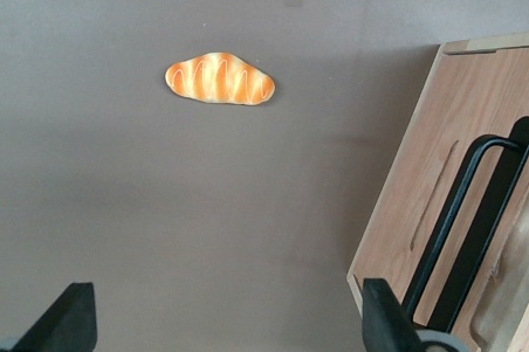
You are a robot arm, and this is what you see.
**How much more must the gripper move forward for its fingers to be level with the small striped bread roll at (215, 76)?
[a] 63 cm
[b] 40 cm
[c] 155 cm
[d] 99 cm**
b

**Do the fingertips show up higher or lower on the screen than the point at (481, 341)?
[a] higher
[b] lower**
a

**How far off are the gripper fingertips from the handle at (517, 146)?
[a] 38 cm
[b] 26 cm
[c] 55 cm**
b

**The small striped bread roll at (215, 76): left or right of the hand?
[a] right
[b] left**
b

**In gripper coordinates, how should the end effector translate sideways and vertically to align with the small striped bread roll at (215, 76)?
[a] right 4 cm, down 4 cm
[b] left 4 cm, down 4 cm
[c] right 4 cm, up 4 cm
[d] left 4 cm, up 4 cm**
d

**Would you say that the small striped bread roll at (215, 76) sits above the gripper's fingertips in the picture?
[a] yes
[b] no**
a

